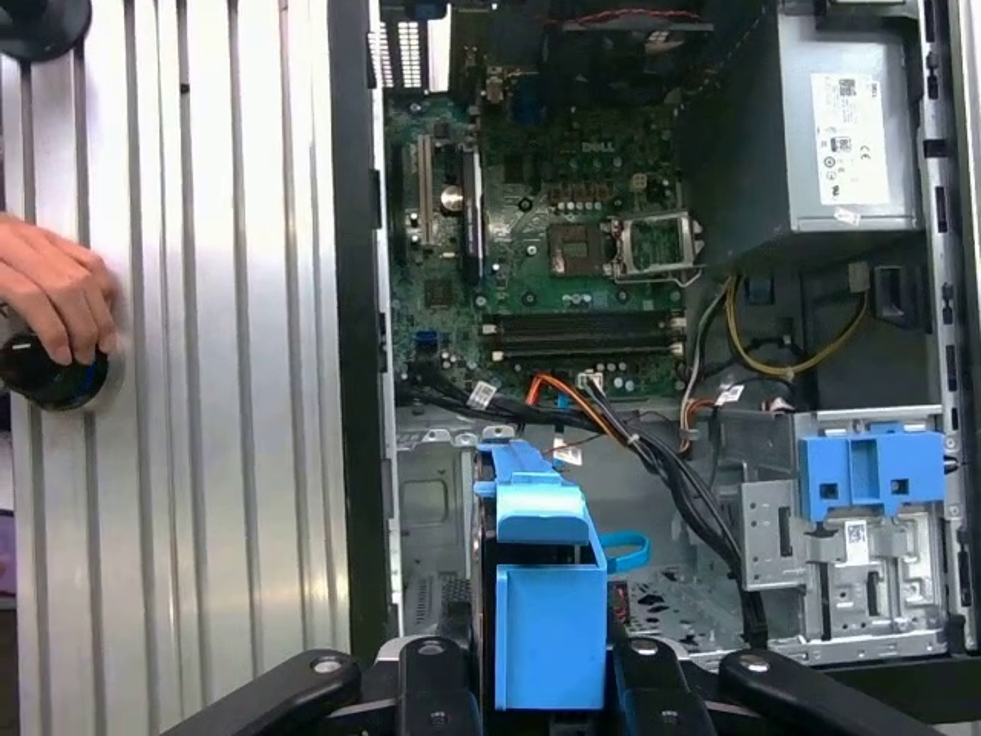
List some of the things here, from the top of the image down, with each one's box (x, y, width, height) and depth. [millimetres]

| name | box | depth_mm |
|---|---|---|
| grey power supply unit | [679, 0, 242, 264] | 352 |
| green computer motherboard | [386, 95, 299, 304] | 480 |
| blue plastic bracket | [799, 422, 147, 99] | 336 |

